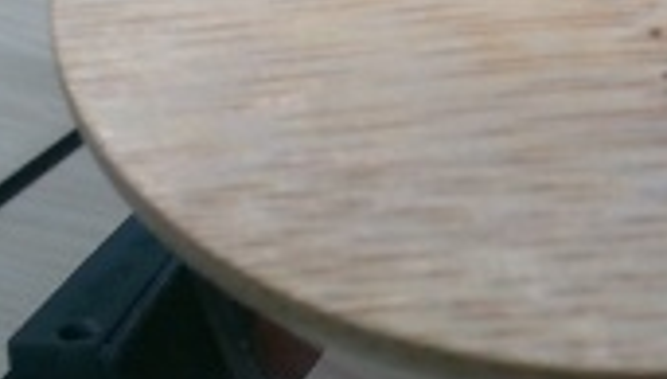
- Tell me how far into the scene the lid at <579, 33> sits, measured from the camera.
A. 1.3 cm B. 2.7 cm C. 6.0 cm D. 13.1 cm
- C.
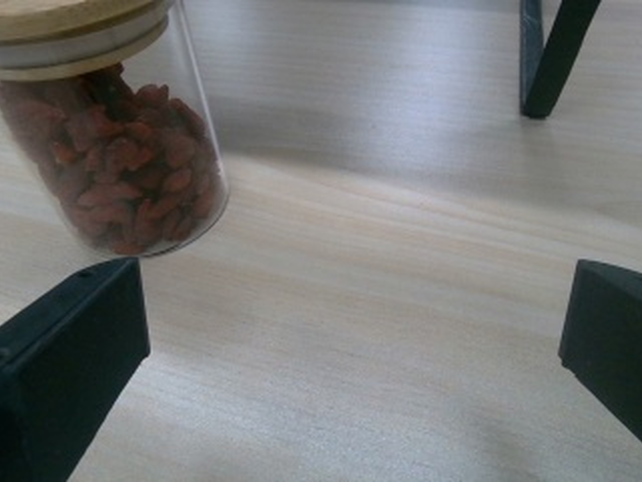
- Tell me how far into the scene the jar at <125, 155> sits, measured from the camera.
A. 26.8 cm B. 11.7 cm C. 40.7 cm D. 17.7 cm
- D.
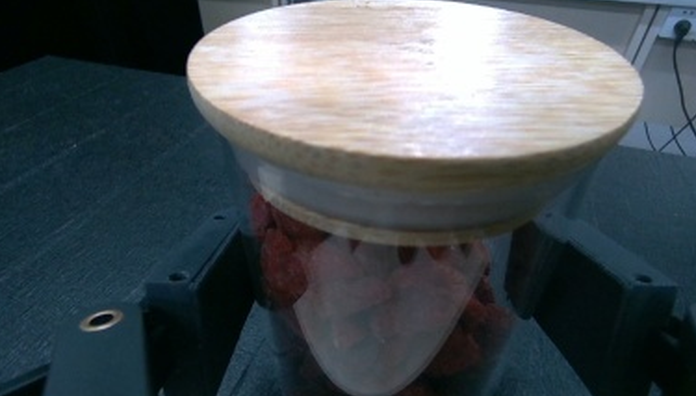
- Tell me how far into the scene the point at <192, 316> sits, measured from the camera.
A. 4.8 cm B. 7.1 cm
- B.
